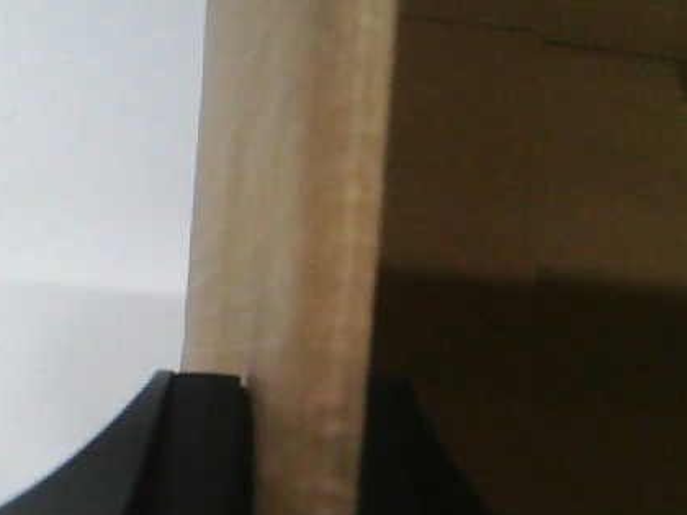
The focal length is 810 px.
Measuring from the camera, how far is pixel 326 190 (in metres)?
0.085

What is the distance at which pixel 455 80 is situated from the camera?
37.1 cm

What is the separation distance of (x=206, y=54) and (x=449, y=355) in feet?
0.538

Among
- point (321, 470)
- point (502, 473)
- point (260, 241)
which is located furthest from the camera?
point (502, 473)

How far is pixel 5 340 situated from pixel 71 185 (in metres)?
0.081

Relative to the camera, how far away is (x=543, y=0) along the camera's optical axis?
0.351 meters

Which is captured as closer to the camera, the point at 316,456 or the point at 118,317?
the point at 316,456

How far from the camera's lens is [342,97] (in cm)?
8.4

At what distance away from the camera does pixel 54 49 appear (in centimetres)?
39.8

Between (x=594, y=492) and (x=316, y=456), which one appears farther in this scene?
(x=594, y=492)

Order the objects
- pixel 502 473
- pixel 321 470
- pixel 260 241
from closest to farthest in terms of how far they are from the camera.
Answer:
pixel 321 470 < pixel 260 241 < pixel 502 473

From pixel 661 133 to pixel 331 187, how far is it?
345 millimetres

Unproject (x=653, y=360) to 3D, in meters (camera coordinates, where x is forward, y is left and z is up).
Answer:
(0.370, -0.134, -0.045)

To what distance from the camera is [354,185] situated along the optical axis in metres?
0.082

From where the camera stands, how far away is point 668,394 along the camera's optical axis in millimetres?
369

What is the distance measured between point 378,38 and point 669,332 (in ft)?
1.072

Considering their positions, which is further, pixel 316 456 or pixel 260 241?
pixel 260 241

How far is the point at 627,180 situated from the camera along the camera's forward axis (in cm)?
38.2

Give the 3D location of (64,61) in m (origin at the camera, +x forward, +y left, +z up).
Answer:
(0.398, 0.141, 0.100)

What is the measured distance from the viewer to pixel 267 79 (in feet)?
0.408

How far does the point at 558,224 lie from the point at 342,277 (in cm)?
30.3

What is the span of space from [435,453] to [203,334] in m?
0.132

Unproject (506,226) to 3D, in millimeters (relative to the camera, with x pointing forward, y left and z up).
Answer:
(364, -71, 14)
